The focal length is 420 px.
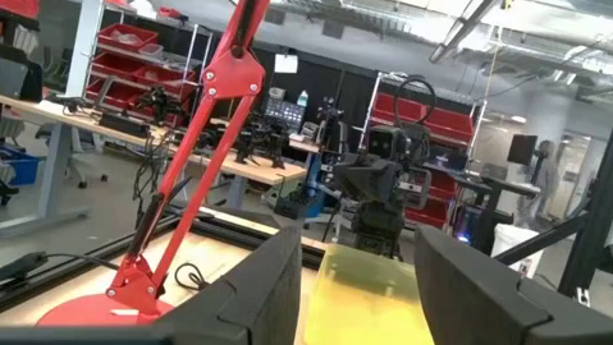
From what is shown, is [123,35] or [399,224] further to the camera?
[123,35]

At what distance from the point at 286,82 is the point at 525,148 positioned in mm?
3025

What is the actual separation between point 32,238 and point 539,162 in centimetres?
471.0

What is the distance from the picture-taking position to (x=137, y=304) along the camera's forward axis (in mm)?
401

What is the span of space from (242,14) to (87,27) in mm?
6115

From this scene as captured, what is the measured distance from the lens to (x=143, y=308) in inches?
15.81

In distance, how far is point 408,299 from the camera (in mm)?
716

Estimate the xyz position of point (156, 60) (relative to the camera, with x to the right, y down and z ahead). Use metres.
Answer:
(-1.953, -1.466, 5.505)

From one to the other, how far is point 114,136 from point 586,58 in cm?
520.7

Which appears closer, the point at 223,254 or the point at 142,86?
the point at 223,254

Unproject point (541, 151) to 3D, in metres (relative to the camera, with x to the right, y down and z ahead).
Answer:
(2.634, -0.236, 4.501)

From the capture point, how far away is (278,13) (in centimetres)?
555.9

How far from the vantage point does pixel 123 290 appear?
0.399 m

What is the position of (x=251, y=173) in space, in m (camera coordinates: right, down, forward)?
(-0.286, 0.004, 2.201)

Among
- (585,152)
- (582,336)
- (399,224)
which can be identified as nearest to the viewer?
(582,336)

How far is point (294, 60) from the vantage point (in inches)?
216.18

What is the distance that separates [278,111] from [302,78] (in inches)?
21.53

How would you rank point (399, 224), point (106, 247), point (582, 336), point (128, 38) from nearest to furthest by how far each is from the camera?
point (582, 336) < point (106, 247) < point (399, 224) < point (128, 38)

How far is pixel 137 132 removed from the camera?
233.7 cm

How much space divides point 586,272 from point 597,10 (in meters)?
4.643

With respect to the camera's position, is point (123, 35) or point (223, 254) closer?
point (223, 254)

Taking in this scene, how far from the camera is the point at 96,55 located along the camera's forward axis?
5.422 metres

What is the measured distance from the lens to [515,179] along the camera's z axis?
4383 mm
